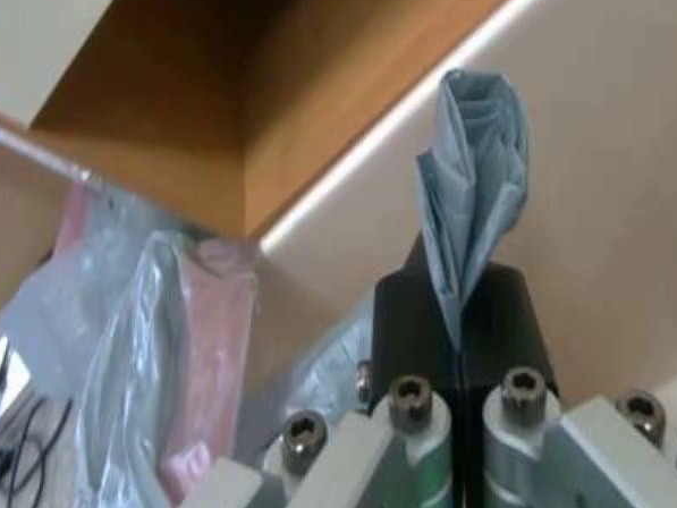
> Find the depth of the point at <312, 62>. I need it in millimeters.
Approximately 567 millimeters.
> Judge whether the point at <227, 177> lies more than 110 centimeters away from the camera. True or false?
False.
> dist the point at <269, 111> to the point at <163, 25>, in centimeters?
Approximately 14.0 centimeters.
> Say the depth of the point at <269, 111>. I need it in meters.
Approximately 0.598 meters.
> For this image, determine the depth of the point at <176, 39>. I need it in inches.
Approximately 24.6 inches.
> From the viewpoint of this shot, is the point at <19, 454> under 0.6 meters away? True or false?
False.
